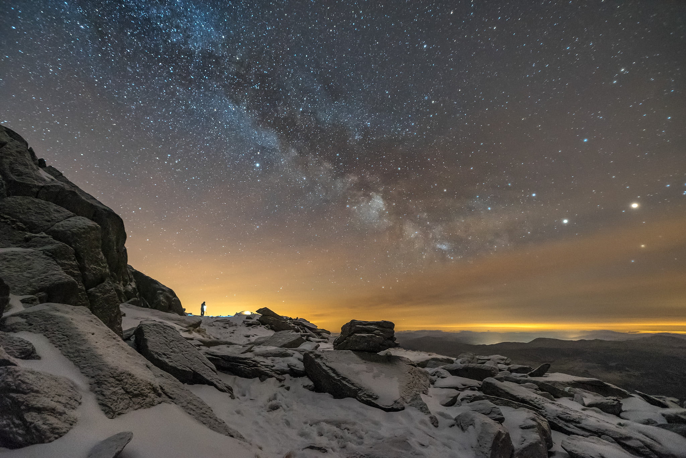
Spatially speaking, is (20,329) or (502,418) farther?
(502,418)

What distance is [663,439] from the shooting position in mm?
8555

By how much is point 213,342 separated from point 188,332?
2.72 m

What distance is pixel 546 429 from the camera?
25.9ft

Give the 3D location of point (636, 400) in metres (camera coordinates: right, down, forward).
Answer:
(13.31, 7.80, 12.23)

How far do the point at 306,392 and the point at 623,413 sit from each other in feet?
42.4

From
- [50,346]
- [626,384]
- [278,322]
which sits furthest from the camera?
[626,384]

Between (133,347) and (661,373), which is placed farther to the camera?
(661,373)

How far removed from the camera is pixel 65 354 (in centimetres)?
474

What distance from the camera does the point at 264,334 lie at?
73.3ft

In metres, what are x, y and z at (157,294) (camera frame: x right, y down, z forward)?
(-14.19, 5.03, 20.59)

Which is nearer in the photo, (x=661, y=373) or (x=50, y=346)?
(x=50, y=346)

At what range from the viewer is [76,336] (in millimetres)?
5059

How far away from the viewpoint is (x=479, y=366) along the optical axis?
13203mm

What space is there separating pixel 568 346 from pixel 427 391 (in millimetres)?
76870

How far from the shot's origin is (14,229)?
790 centimetres

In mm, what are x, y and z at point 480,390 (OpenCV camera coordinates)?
(5668, 6632, 11086)

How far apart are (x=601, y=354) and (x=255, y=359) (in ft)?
227

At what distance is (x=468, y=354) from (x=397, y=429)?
14.4 meters

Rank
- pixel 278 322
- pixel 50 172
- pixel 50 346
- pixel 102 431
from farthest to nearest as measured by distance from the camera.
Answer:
pixel 278 322
pixel 50 172
pixel 50 346
pixel 102 431

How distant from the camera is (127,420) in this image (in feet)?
13.8

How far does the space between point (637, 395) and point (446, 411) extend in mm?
12320

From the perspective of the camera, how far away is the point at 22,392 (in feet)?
11.0
